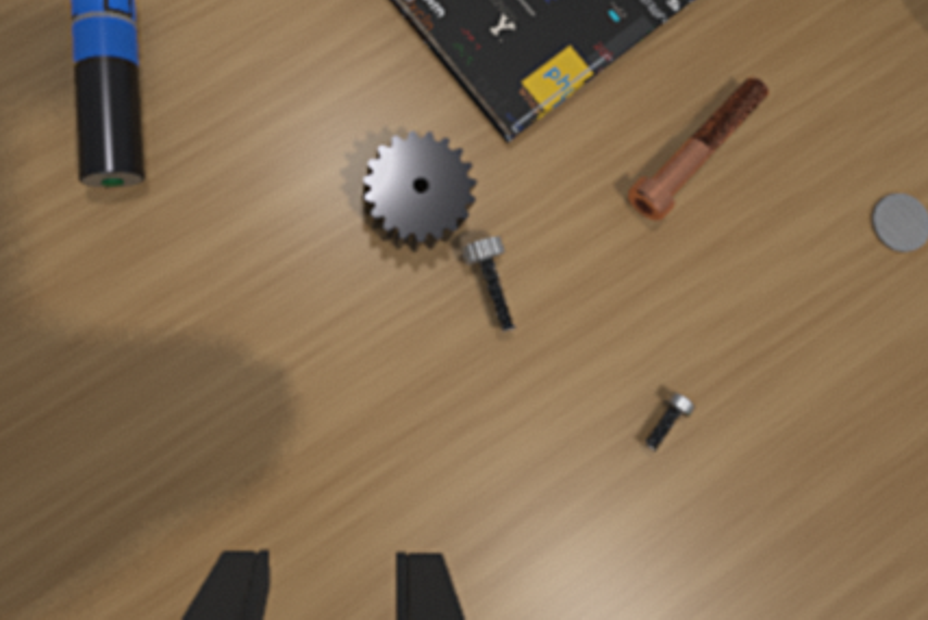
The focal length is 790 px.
The gear lies ahead of the gripper tips, along the gripper axis, by 11.5 centimetres.
You point straight at the bolt at pixel x=696, y=151 after moving 11.9 centimetres to the right and 5.6 centimetres up.
Distance from the fingertips to the coin at pixel x=900, y=222: 24.6 centimetres.
For the TCP to aim directly at the battery, the required in-plane correction is 8.1 centimetres to the left and 8.1 centimetres up.
